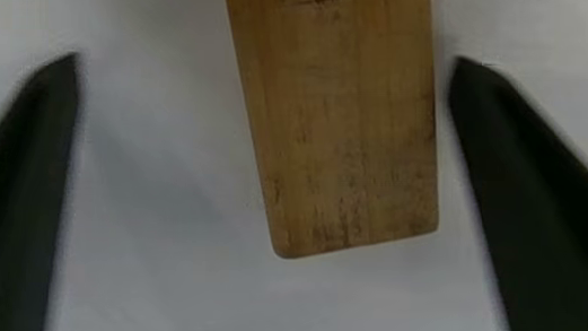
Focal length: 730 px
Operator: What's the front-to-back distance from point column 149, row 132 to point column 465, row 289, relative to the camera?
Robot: 4.3cm
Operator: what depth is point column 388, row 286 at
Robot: 19.8cm
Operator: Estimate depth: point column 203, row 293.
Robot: 18.7cm
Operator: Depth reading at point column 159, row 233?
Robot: 17.5cm
